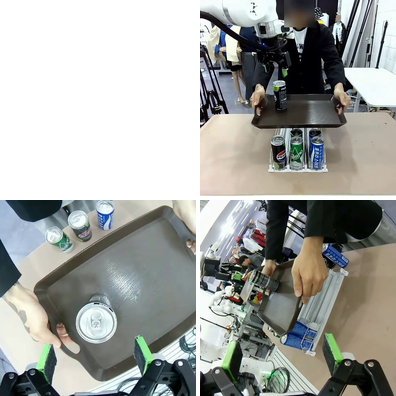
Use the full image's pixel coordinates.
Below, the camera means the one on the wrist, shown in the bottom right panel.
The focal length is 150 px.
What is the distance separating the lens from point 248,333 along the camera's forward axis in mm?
2706

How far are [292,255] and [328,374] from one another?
3.247 metres

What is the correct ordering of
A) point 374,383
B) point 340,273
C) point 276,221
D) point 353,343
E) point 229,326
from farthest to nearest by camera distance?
point 229,326
point 276,221
point 340,273
point 353,343
point 374,383

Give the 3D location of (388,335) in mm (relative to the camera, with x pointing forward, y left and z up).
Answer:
(354, -254, -103)

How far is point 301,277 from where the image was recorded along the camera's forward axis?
399mm

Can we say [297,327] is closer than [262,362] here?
Yes

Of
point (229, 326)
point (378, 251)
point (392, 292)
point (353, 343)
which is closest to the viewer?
point (392, 292)

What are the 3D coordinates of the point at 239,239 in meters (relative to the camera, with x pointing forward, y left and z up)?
(3.905, 1.691, 1.732)

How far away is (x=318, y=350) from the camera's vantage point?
1.852 ft

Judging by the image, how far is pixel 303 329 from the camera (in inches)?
21.99

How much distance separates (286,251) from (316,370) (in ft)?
10.213

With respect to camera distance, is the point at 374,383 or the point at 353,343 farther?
the point at 353,343

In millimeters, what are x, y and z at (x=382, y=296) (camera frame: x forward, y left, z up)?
(424, -269, 5)

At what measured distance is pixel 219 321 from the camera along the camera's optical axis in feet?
9.761

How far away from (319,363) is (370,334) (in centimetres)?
22.7

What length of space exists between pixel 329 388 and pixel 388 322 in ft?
1.259

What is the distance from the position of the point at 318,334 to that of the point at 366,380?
0.514m

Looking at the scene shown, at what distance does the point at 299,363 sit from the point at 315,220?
56.6 cm

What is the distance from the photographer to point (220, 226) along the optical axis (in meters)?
3.405

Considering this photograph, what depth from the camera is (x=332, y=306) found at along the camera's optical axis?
0.603m

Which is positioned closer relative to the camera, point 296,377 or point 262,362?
point 296,377

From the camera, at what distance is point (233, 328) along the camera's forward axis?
2.713 meters

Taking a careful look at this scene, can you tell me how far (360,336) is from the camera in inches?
17.11
